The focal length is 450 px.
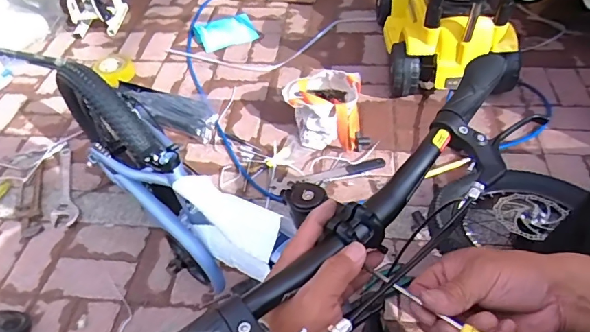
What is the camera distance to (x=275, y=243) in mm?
587

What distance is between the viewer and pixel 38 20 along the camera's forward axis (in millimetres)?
1769

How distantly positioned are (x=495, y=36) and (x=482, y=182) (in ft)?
3.015

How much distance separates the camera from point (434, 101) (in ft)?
4.421

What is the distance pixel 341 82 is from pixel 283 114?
0.709 ft

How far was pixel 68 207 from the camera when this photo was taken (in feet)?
3.884

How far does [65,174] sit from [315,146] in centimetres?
70.8

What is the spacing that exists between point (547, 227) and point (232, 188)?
740 mm

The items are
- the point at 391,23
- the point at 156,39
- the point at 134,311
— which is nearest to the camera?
the point at 134,311

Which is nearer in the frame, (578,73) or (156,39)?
(578,73)

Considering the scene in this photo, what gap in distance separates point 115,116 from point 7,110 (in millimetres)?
853

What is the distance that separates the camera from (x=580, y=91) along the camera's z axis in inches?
53.83

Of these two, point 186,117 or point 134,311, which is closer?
point 134,311

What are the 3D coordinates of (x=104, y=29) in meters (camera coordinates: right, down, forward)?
(-0.761, -0.549, 1.793)

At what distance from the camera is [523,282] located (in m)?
0.352

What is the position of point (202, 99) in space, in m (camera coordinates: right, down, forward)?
(-0.285, -0.208, 1.390)

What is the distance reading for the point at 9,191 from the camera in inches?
49.02

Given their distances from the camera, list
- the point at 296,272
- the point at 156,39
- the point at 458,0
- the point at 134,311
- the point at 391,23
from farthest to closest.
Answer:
the point at 156,39, the point at 391,23, the point at 458,0, the point at 134,311, the point at 296,272

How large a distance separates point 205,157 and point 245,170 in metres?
0.129

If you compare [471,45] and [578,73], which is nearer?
[471,45]

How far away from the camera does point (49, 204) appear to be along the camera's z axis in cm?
119.6

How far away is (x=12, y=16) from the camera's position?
5.704ft

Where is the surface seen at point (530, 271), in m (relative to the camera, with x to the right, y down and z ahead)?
(0.190, 0.085, 0.359)
